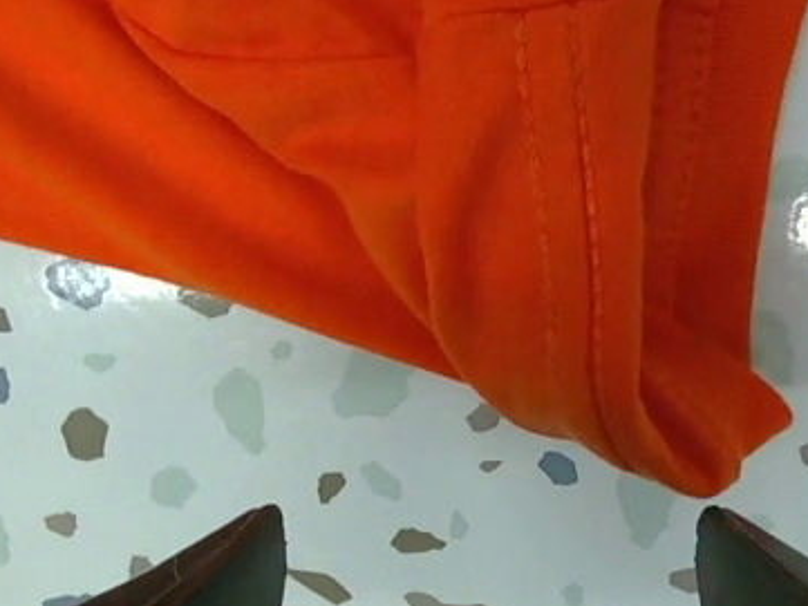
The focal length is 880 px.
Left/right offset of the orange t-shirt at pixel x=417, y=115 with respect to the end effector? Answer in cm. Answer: 1.2 centimeters to the left
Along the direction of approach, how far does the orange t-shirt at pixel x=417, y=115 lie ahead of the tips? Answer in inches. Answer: 2.0 inches
